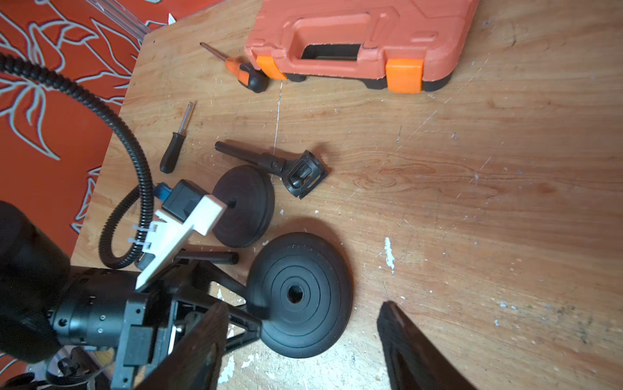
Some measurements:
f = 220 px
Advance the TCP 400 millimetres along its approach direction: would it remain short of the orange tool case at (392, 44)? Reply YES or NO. NO
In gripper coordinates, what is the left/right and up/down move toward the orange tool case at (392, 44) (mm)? 81 millimetres to the right, then 111 millimetres up
